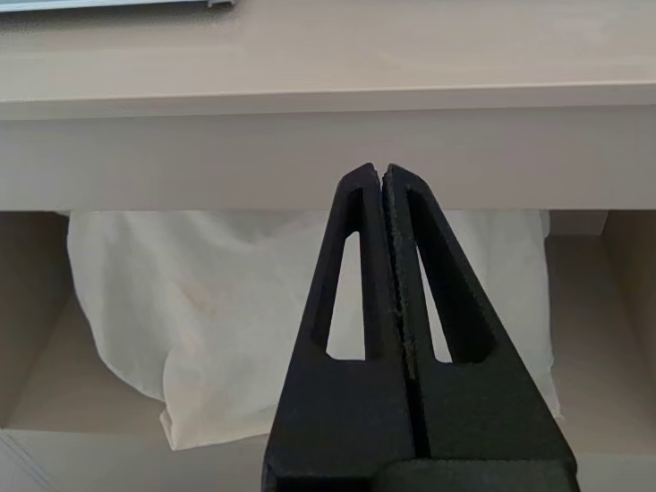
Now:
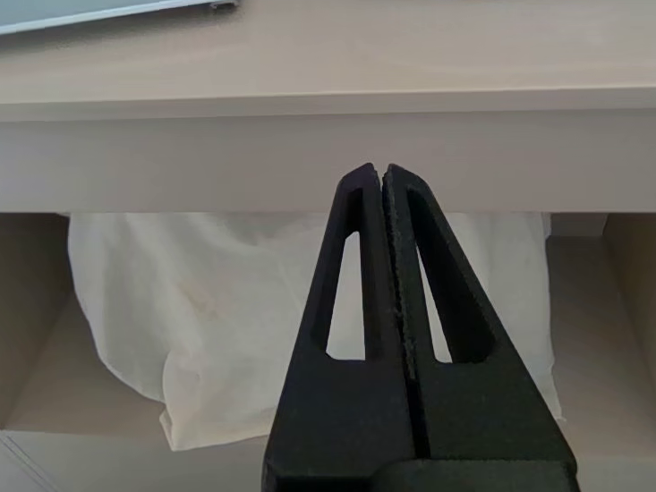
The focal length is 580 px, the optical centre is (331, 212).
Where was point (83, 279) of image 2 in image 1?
[83, 278]
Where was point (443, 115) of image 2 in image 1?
[439, 113]
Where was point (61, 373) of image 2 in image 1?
[61, 372]
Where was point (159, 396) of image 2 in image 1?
[160, 395]
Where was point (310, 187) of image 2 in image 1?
[307, 185]
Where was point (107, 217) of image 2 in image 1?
[106, 215]
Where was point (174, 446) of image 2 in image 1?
[173, 445]
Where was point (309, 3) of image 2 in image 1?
[306, 1]
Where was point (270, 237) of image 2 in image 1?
[269, 236]
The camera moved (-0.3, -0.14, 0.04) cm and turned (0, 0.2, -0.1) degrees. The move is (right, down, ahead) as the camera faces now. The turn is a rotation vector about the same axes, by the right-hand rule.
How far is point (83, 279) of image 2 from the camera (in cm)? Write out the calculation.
Match in image 1: (83, 278)
Lens distortion: small
Corrected for the turn = (83, 278) rotated by (0, -0.2, 0.1) degrees = (80, 278)
Disparity in x = 80 − 83 = -3 px, too small to triangulate
Estimated depth ≈ 63.5 cm
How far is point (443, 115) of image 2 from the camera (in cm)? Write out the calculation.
Match in image 1: (439, 113)
Lens distortion: small
Corrected for the turn = (439, 113) rotated by (0, -0.2, 0.1) degrees = (437, 113)
Disparity in x = 437 − 443 = -6 px, too small to triangulate
Estimated depth ≈ 33.6 cm
